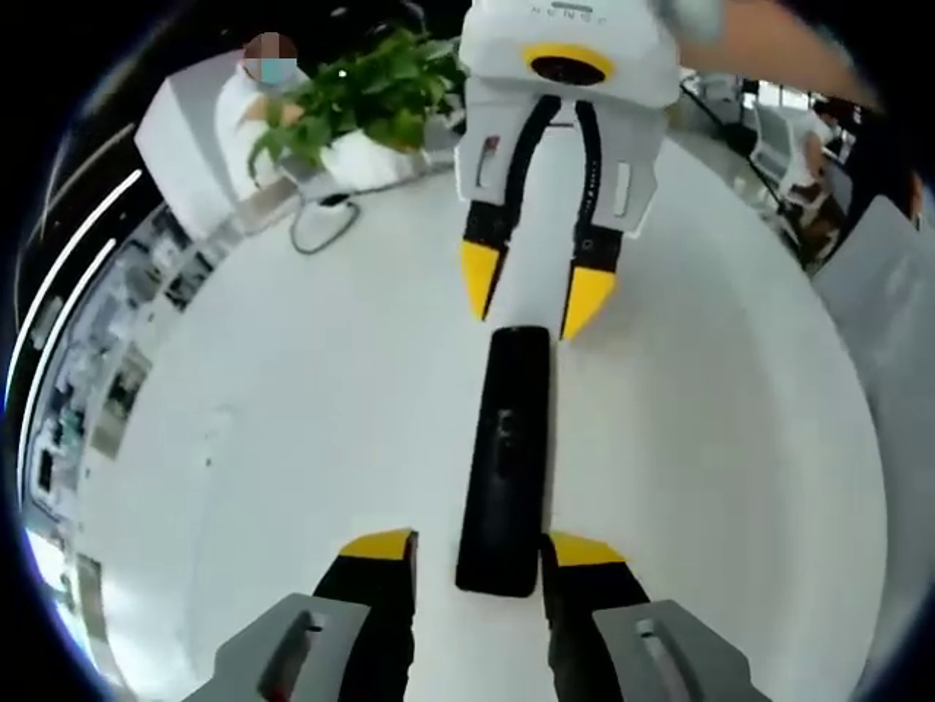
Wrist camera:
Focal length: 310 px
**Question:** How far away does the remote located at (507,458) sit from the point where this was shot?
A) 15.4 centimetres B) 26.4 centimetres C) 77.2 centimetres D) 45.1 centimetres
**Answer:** A

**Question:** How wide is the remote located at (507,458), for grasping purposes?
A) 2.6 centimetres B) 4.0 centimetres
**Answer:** B

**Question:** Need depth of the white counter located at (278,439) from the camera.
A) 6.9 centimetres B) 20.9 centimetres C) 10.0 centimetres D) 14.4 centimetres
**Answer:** B

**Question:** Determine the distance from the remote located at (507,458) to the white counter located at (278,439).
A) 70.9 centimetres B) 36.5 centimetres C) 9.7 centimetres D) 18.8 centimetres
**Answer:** D

